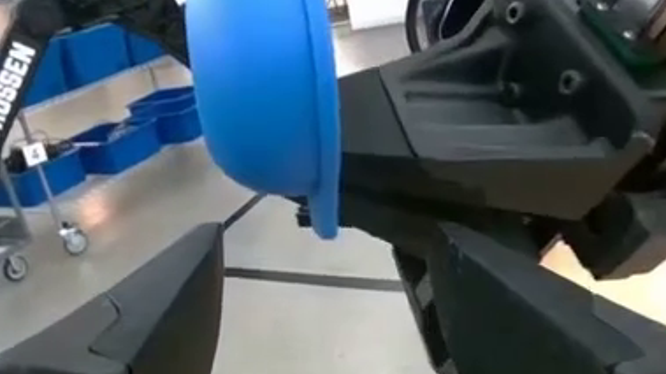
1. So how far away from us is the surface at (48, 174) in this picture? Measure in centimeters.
289.3 centimeters.
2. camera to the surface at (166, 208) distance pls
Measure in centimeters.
327.6 centimeters.
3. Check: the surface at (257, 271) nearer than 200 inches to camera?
Yes.
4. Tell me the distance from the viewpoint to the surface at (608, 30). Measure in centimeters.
12.8 centimeters.
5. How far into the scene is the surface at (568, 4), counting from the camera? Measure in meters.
0.135 meters.
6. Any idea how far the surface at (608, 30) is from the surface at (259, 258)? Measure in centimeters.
242.3 centimeters.
